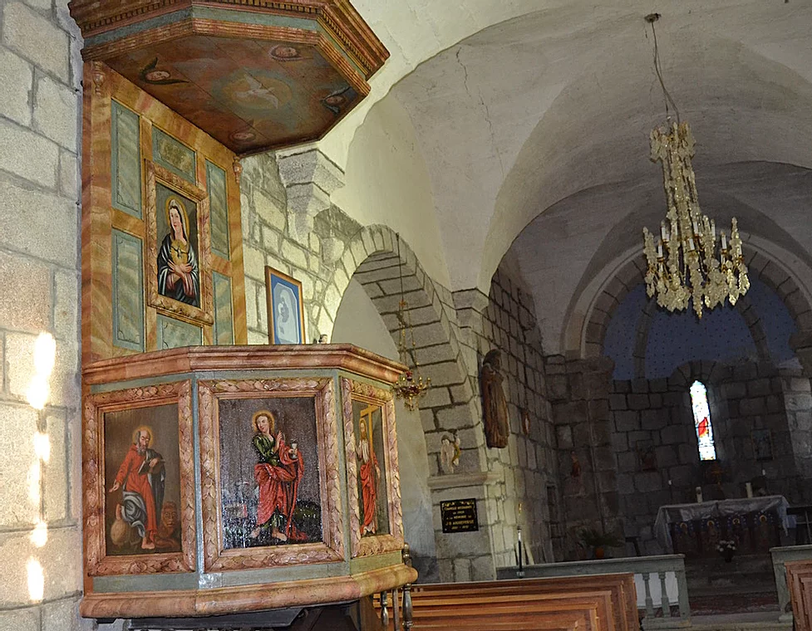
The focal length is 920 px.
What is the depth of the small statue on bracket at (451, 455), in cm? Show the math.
Edges: (452, 432), (448, 474)
True size ≈ 37.4 cm
Size in pixels = √((452 - 448)² + (474 - 432)²) = 42 px
Distance = focal length × true size / size in pixels = 920 × 37.4 / 42 = 819.2 cm
